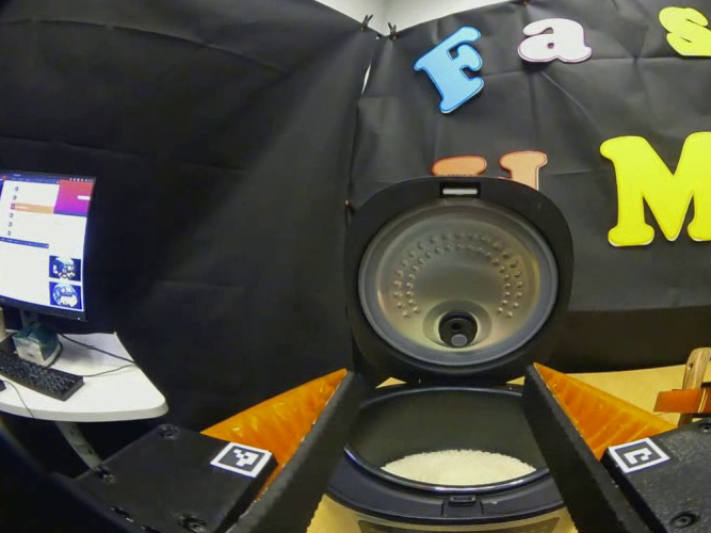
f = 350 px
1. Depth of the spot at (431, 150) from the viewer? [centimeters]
Approximately 95.3cm
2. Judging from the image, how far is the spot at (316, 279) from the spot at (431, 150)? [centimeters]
Approximately 56.5cm
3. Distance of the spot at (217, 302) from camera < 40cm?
No
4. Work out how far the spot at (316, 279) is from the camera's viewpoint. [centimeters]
Approximately 102.4cm
